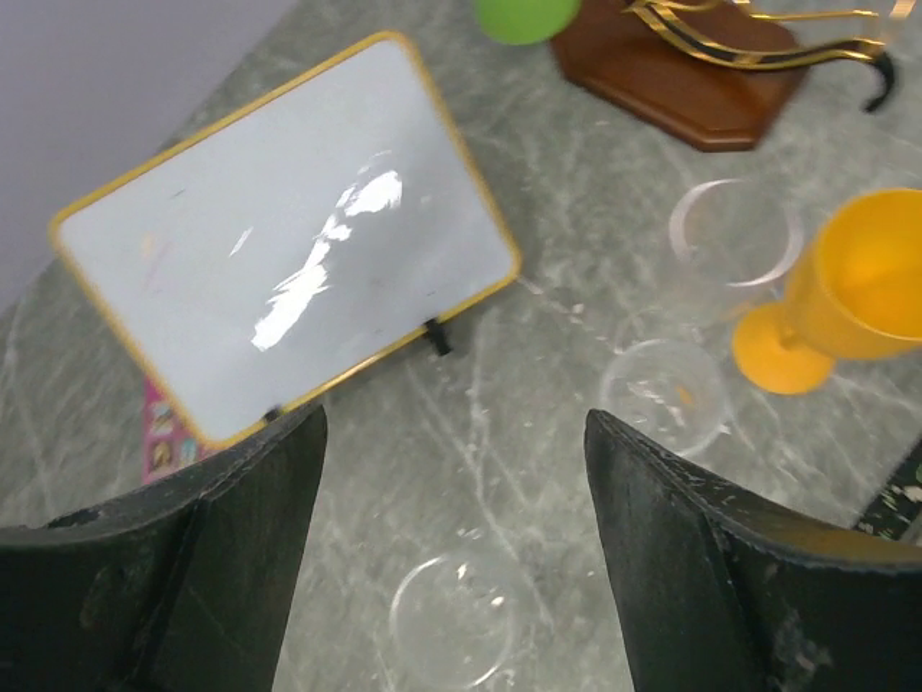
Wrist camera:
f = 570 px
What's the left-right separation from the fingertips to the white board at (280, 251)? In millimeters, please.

left by 141

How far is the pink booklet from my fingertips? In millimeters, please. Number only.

434

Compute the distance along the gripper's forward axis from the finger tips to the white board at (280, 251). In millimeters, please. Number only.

251

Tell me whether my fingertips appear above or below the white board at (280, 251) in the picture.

below

